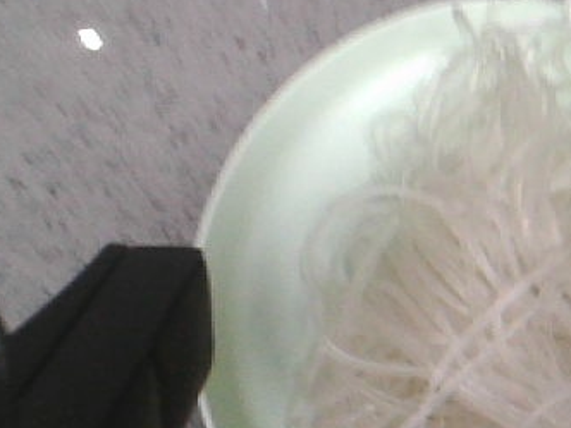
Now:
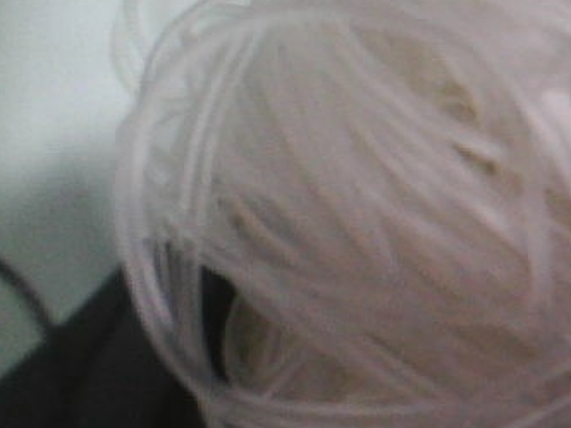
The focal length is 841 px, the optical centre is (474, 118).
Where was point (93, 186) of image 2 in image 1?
[279, 340]
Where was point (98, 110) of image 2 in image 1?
[286, 299]
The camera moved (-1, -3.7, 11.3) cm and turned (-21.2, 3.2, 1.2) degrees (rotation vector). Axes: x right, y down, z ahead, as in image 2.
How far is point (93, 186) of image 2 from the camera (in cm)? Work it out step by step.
Same point in image 1: (279, 340)
Lens distortion: small
Without the rotation = (279, 340) rotated by (21.2, -3.2, -1.2) degrees = (236, 29)
Disparity in y = 29 - 186 = -157 px
Pixels from centre = 29 - 118 = -89 px
Depth = (focal length · move down - pixels from centre · move ahead) / disparity = (841 · (-3.7) - (-89) · 11.3) / (-157) = (-3111.7 - (-1005.7)) / (-157) = -2106 / (-157) = 13.4 cm
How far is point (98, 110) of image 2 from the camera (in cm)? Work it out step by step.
Same point in image 1: (286, 299)
Lens distortion: small
Without the rotation = (286, 299) rotated by (21.2, -3.2, -1.2) degrees = (238, -11)
Disparity in x = 238 - 98 = 140 px
Pixels from centre = 238 - 474 = -236 px
Depth = (focal length · move right - pixels from centre · move ahead) / disparity = (841 · (-1) - (-236) · 11.3) / 140 = (-841 - (-2666.8)) / 140 = 1825.8 / 140 = 13.0 cm
